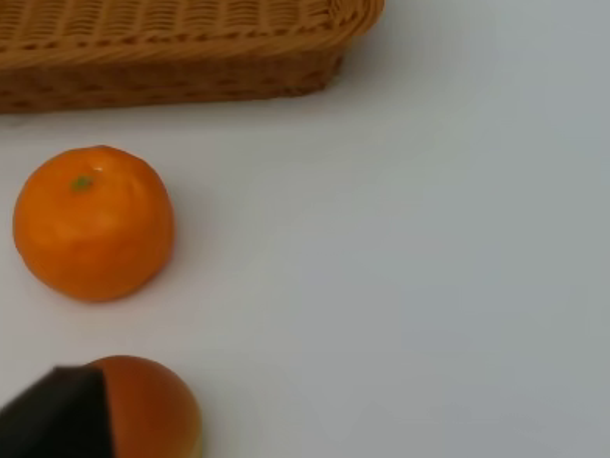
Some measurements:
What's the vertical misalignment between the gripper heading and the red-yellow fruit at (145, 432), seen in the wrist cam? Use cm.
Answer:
Down by 15.2 cm.
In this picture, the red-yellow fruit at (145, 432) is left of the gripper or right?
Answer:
Left.
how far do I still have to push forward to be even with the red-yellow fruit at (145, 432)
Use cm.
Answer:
19.0 cm.
